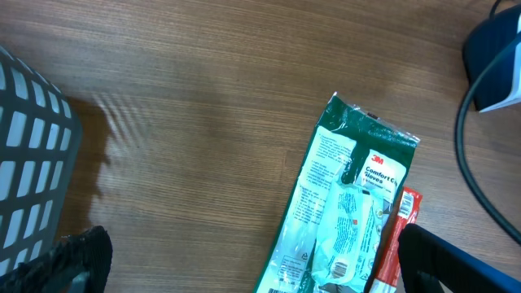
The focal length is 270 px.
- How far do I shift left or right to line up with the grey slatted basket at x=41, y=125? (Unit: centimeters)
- left 17.1 cm
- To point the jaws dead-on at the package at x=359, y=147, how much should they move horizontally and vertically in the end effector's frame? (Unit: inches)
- right 4.8 in, down 2.8 in
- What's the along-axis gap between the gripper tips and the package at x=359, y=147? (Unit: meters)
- roughly 0.222 m
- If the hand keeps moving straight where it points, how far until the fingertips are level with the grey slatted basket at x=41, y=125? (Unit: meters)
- roughly 0.119 m
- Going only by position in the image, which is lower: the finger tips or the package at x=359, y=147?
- the finger tips
